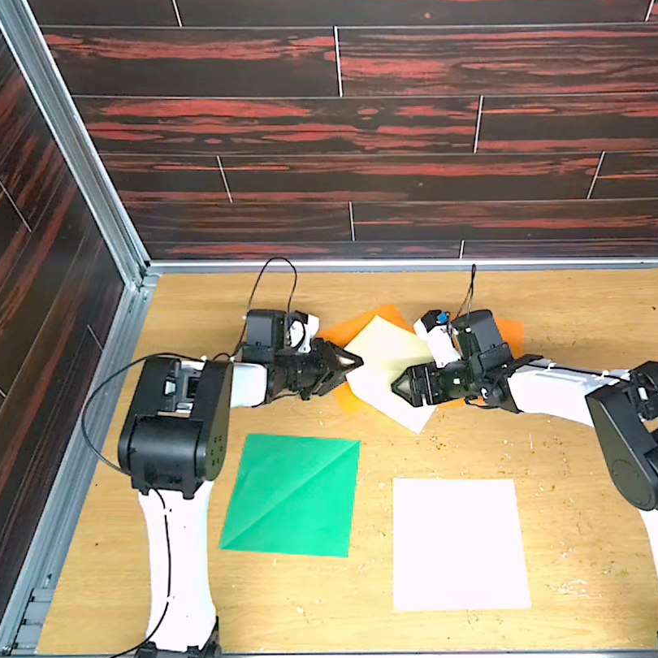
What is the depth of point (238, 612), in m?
0.826
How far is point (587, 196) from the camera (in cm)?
112.9
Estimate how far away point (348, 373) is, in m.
1.017
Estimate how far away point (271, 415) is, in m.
1.019
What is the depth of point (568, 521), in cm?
90.2
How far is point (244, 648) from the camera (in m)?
0.793
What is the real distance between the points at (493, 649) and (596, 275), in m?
0.750
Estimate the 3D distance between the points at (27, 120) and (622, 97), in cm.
93.9
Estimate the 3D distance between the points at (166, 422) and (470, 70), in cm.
68.3
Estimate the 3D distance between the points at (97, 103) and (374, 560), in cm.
84.9
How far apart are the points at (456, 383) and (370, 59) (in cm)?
50.7
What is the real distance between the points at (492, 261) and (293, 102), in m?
0.541
